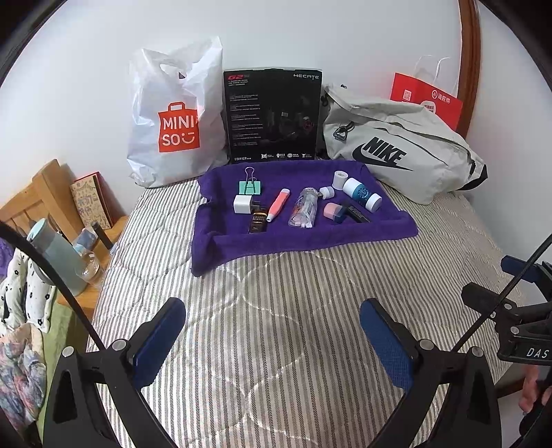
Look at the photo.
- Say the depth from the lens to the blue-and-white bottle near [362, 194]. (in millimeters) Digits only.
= 359
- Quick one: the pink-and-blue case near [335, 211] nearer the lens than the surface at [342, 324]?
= no
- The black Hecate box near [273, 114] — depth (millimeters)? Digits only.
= 407
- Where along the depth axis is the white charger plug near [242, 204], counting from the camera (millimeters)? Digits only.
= 349
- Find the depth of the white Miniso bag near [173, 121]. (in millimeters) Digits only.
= 329
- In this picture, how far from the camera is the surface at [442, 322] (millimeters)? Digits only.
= 219
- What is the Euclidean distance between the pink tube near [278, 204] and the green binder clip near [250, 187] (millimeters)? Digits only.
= 72
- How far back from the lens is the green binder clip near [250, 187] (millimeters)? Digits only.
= 396
